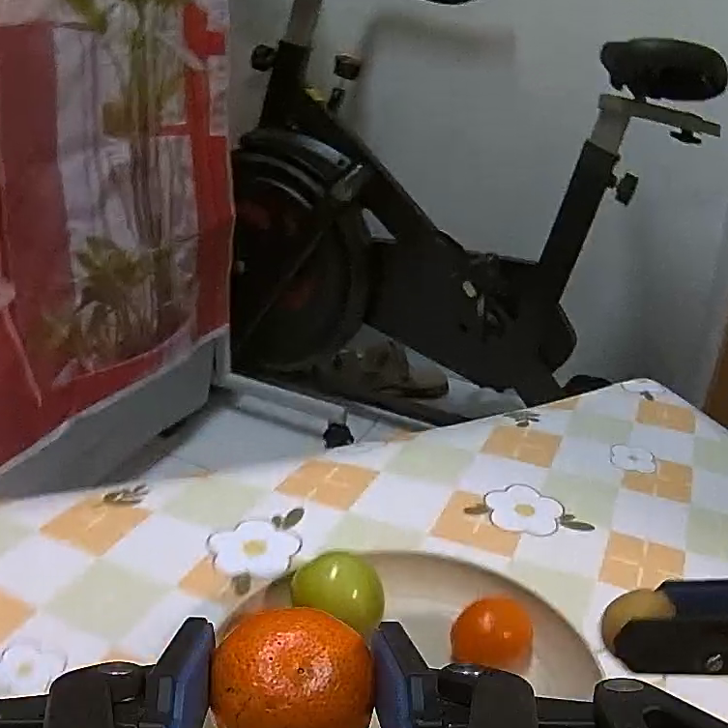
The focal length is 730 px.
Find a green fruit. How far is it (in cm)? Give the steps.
Position in the image: (338, 589)
Opposite edges: (300, 568), (385, 605)
Size in pixels = √((385 − 300)² + (605 − 568)²) = 93 px
Actual size ≈ 4.6 cm
Depth = focal length × actual size ÷ size in pixels = 730 × 4.6 ÷ 93 = 36.1 cm
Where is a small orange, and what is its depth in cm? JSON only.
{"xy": [490, 633], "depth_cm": 34.1}
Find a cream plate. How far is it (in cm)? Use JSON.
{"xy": [553, 643], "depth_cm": 34.8}
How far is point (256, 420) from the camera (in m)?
1.489
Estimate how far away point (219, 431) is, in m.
1.457
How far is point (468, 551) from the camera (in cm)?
43.8
